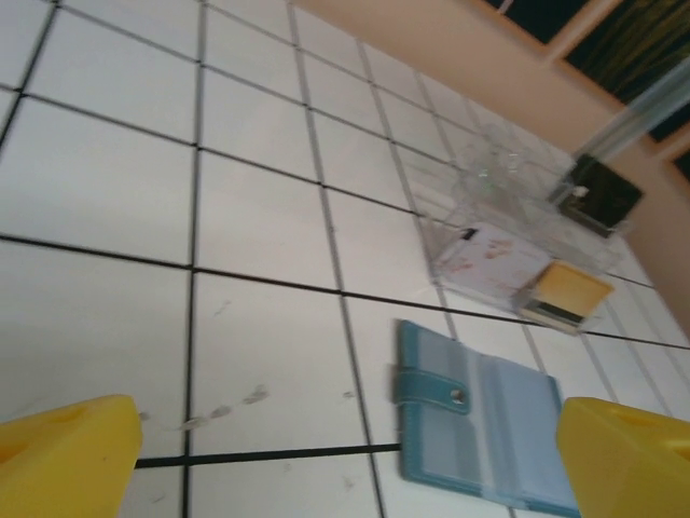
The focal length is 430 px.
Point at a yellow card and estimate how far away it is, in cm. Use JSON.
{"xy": [566, 295], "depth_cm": 39.4}
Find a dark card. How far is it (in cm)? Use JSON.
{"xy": [598, 194], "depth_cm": 39.3}
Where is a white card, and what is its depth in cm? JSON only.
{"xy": [491, 264], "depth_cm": 36.0}
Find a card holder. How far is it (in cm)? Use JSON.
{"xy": [485, 426], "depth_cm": 27.6}
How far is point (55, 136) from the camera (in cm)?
23.6
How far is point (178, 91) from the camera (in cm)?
31.1
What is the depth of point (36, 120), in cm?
23.5
